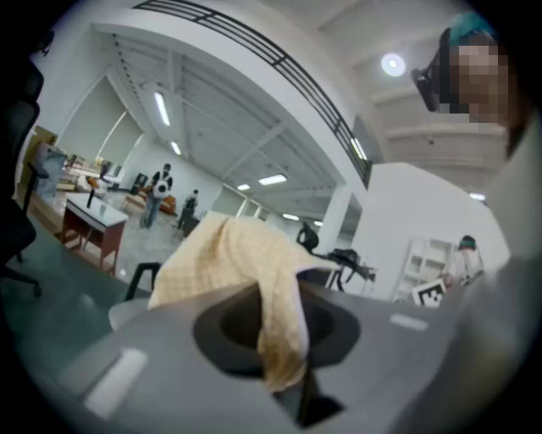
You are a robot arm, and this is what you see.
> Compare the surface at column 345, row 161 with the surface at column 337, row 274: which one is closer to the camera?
surface at column 337, row 274
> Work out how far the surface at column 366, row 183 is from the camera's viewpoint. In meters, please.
2.80
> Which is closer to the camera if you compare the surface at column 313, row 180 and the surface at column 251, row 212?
surface at column 313, row 180
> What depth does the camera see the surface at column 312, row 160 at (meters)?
2.33
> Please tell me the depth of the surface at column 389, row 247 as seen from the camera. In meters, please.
1.93
